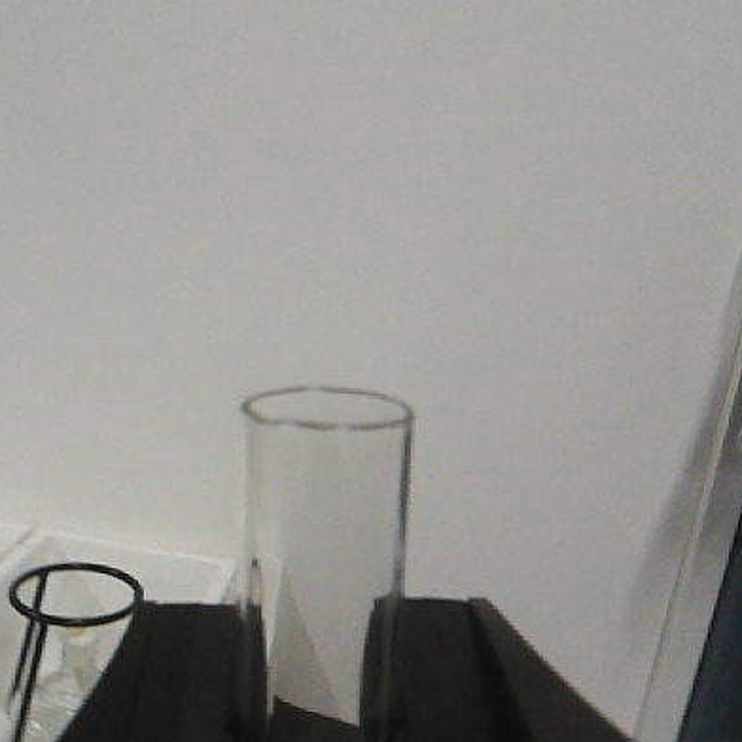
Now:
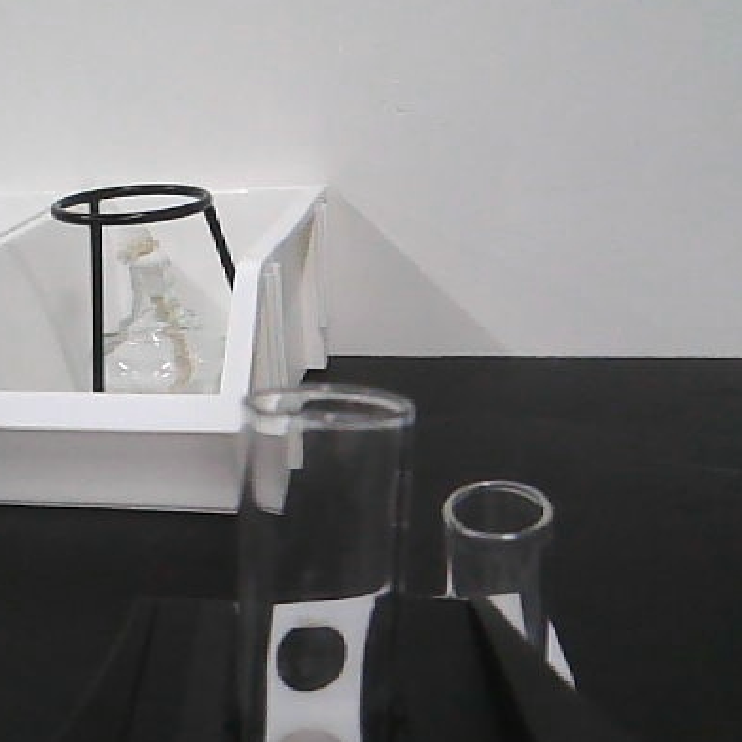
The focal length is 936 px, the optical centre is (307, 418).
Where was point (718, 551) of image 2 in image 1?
out of view
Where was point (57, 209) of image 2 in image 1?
[13, 593]
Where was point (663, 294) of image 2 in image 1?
hidden
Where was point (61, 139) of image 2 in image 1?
[24, 484]
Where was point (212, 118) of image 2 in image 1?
[154, 495]
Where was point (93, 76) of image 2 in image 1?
[62, 445]
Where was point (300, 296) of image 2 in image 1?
hidden
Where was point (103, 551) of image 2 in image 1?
out of view
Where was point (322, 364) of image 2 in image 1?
hidden
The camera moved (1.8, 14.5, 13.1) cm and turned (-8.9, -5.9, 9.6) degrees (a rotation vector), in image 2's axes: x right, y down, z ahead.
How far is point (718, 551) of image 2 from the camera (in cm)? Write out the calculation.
In image 1: out of view, so can't triangulate
Estimated depth ~ 38.8 cm
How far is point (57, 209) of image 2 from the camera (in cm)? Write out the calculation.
In image 1: (13, 593)
Lens distortion: small
Without the rotation = (13, 593) rotated by (8.9, 5.9, -9.6) degrees = (140, 480)
Disparity in y = 480 - 209 = 271 px
Pixels from centre = 480 - 418 = 62 px
Depth = (focal length * move down - pixels from centre * move ahead) / disparity = (936 * 14.5 - 62 * 13.1) / 271 = (13572 - 812.2) / 271 = 12759.8 / 271 = 47.1 cm
